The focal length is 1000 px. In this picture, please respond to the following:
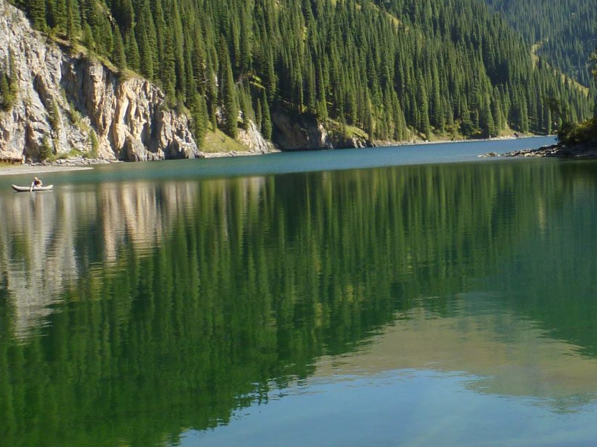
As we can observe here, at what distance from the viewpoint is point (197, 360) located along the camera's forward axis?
1533 centimetres

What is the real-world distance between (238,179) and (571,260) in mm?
57364

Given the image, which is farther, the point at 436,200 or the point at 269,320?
the point at 436,200

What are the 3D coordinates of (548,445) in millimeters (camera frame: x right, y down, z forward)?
(2504, 2238, 9807)

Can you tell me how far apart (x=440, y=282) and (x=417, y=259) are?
12.5 ft

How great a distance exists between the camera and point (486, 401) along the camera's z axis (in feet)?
38.5

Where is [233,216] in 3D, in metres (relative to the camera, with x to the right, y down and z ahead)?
(-2.55, -0.28, 41.84)

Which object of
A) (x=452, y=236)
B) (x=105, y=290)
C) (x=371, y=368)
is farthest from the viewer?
(x=452, y=236)

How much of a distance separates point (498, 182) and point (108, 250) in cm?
2755

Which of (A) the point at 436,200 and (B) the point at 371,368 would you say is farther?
(A) the point at 436,200

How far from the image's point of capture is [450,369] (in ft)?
44.2

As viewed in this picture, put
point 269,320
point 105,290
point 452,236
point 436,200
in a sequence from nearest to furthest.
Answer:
point 269,320 < point 105,290 < point 452,236 < point 436,200

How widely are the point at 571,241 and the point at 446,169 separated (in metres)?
49.9

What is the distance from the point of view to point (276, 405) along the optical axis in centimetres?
1252

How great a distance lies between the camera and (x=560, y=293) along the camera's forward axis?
730 inches

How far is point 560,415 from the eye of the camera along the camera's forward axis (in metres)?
10.8

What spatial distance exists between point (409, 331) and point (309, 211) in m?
26.5

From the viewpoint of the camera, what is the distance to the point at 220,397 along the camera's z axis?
1312 cm

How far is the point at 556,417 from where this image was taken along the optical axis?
10.8m

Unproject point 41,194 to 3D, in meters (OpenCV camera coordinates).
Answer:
(-16.17, -1.85, 67.99)

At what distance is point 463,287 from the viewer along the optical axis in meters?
20.3

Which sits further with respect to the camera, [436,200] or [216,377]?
[436,200]

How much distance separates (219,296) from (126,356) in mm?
5427
